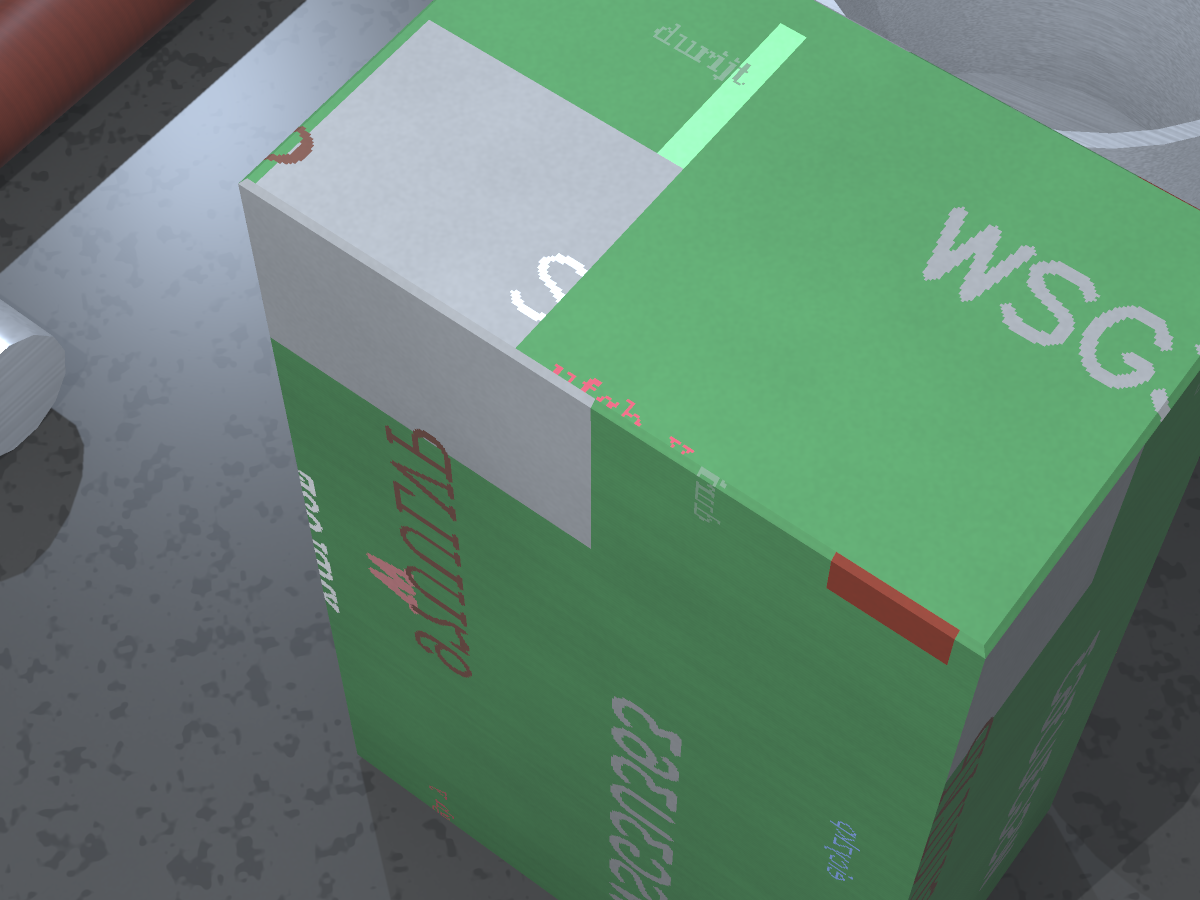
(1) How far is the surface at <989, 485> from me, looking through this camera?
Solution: Roughly 24.0cm.
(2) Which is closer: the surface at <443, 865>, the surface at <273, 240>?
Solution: The surface at <273, 240>, I think.
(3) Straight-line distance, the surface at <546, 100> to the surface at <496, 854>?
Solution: Looks like 15.9cm.
